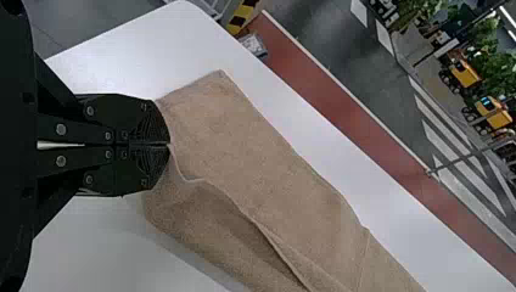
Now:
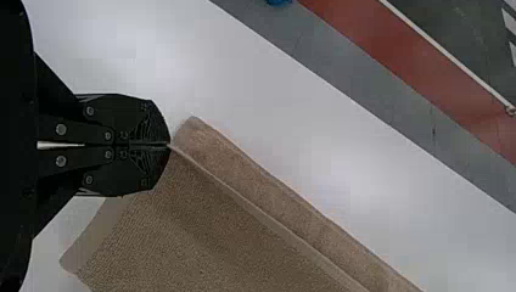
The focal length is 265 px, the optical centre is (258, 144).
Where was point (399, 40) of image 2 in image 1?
[344, 107]
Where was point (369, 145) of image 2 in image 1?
[344, 155]
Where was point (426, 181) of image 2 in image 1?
[382, 186]
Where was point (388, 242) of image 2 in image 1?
[363, 219]
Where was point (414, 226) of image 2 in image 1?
[377, 213]
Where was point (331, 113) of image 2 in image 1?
[319, 130]
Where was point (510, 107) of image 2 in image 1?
[428, 170]
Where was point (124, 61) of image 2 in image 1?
[194, 70]
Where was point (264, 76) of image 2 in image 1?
[277, 97]
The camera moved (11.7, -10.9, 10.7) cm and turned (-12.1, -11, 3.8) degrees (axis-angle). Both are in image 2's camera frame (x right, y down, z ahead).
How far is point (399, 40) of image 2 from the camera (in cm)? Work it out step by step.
Same point in image 1: (344, 107)
Lens distortion: small
With the camera's turn undone = (344, 107) rotated by (12.1, 11, -3.8) degrees = (407, 32)
Disparity in x = 407 - 399 = 8 px, too small to triangulate
Depth by eye ≈ 235.8 cm
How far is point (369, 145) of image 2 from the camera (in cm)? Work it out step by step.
Same point in image 1: (344, 155)
Lens distortion: small
With the camera's turn undone = (344, 155) rotated by (12.1, 11, -3.8) degrees = (406, 89)
Disparity in y = 89 - 145 = -56 px
Pixels from centre = 89 - 144 = -55 px
Depth = (focal length · move down - pixels from centre · move ahead) / disparity = (265 · (-10.9) - (-55) · 10.7) / (-56) = (-2888.5 - (-588.5)) / (-56) = -2300 / (-56) = 41.1 cm
